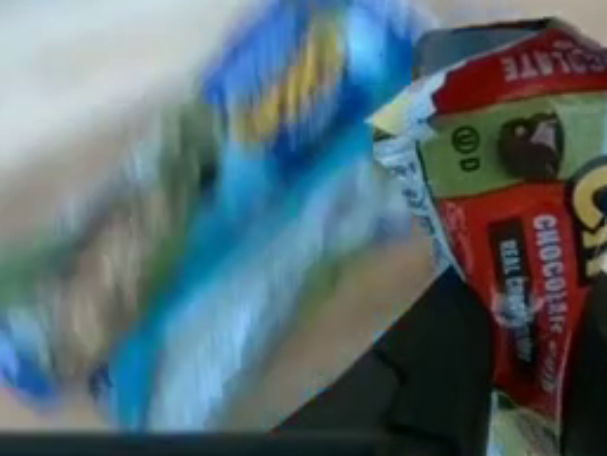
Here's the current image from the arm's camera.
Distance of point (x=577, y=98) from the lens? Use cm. 8.7
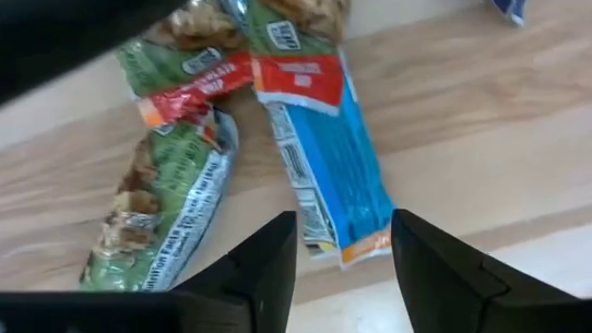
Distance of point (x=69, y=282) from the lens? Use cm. 16.1
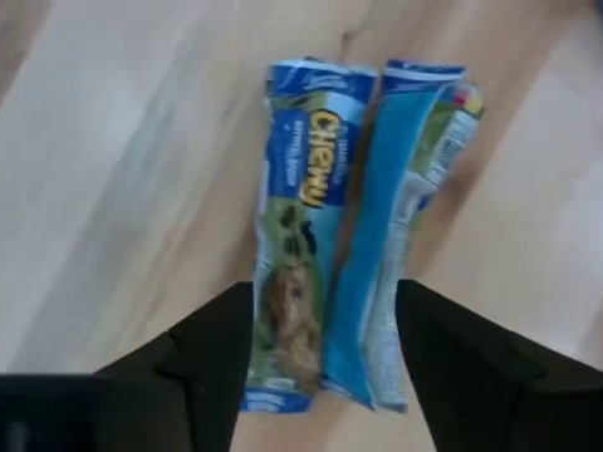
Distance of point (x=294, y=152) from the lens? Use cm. 14.5
